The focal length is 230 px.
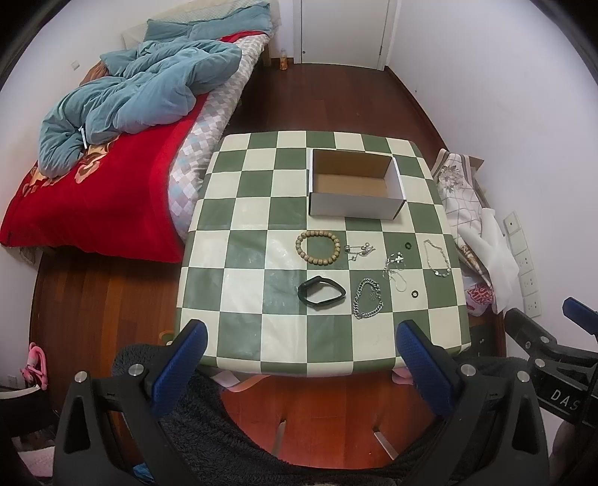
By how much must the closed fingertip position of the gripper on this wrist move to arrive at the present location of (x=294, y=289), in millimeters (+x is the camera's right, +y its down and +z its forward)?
(-11, 26, 263)

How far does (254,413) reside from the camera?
0.654 metres

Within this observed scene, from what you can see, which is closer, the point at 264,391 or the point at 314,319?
the point at 314,319

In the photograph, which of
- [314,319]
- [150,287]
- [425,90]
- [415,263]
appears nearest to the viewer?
[314,319]

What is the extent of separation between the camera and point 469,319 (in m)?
0.771

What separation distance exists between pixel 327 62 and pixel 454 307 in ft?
8.117

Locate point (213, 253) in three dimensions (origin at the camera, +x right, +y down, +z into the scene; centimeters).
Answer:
(-17.0, -0.1, 41.9)

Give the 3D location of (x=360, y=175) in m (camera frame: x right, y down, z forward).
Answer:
(0.137, -0.179, 0.494)

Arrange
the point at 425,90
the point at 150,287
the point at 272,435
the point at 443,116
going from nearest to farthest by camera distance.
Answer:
the point at 272,435 → the point at 150,287 → the point at 443,116 → the point at 425,90

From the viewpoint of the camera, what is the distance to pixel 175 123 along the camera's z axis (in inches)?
21.08

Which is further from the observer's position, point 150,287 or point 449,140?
point 449,140

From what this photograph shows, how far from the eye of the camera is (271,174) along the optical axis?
499mm

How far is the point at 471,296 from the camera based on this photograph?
26.73 inches

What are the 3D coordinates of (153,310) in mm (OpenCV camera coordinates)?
(-623, 237, 801)

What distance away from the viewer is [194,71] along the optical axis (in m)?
0.438

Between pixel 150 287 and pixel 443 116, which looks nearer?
pixel 150 287

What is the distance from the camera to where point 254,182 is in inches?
19.30

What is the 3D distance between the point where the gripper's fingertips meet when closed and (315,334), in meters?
0.253

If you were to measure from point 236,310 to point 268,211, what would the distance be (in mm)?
207

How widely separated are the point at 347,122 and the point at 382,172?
1.037 metres

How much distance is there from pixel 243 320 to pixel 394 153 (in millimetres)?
545

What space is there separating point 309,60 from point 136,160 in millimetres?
2179

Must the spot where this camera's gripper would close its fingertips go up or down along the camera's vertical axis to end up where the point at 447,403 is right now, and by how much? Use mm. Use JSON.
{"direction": "down", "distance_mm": 18}

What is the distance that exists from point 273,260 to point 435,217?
374 millimetres

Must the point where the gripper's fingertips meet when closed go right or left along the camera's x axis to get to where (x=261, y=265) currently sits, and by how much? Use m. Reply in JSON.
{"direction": "left", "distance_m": 0.071}

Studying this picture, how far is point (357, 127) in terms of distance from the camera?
1253mm

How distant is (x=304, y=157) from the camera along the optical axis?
0.522 meters
